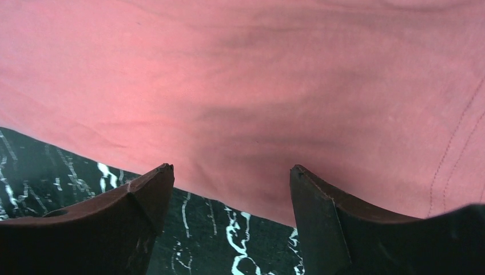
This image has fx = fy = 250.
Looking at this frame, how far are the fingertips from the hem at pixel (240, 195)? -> Estimated at 4.3 cm.
